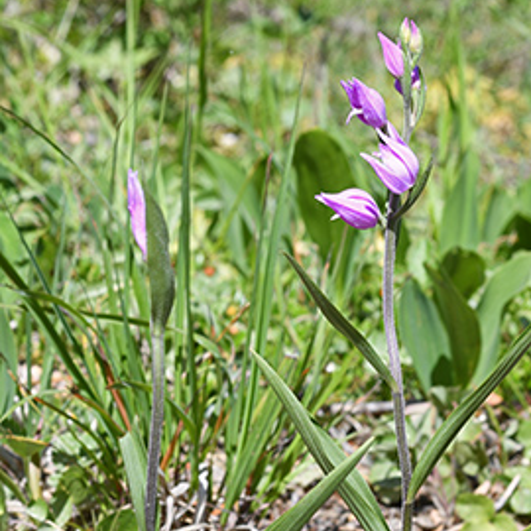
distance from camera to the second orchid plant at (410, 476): 39.1 cm
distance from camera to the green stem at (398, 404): 38.4 cm
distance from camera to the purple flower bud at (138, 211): 33.7 cm
